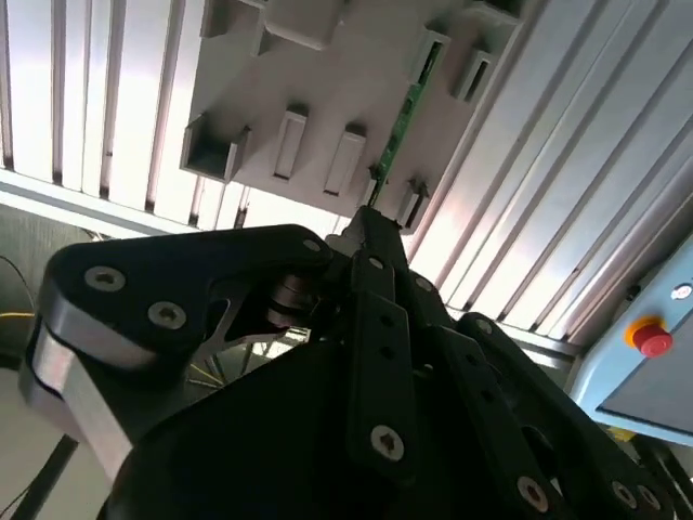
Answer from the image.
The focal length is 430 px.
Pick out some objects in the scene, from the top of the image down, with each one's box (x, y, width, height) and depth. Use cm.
1. green circuit board: [368, 42, 75, 165]; 30.6 cm
2. blue gray control panel: [570, 236, 123, 210]; 43.9 cm
3. red emergency stop button: [632, 324, 42, 34]; 37.9 cm

